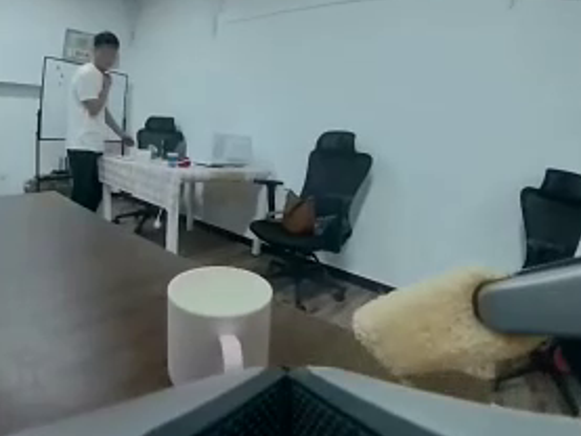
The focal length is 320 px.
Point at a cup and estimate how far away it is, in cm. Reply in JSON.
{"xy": [221, 321], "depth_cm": 21.5}
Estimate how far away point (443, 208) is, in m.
1.95
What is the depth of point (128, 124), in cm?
378.1
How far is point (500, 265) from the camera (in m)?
1.79
